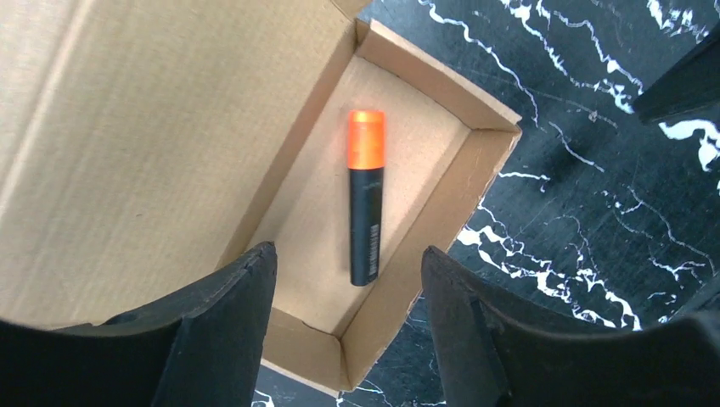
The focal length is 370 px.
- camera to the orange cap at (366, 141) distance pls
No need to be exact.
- 8 inches
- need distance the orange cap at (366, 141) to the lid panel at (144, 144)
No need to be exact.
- 4 inches
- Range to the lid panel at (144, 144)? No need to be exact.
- 5 inches
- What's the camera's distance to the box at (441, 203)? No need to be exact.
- 9 inches
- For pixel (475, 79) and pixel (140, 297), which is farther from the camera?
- pixel (475, 79)
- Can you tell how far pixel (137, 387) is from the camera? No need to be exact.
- 2 inches
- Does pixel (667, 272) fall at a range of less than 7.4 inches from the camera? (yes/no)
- no
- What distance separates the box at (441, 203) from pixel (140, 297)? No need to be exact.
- 7 inches
